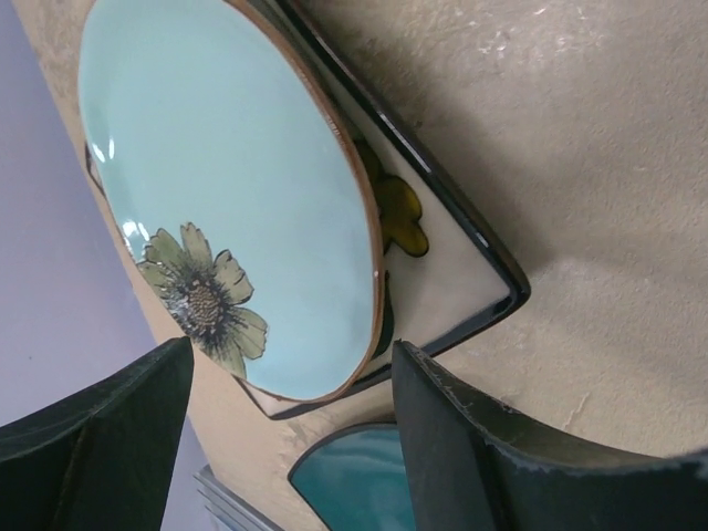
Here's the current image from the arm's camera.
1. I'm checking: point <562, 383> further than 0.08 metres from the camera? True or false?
true
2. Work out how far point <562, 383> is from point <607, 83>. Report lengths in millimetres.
103
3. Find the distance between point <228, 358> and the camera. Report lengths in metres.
0.270
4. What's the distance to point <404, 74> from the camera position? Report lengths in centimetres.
16.0
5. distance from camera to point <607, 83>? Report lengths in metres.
0.127
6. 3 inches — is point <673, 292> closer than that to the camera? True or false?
false
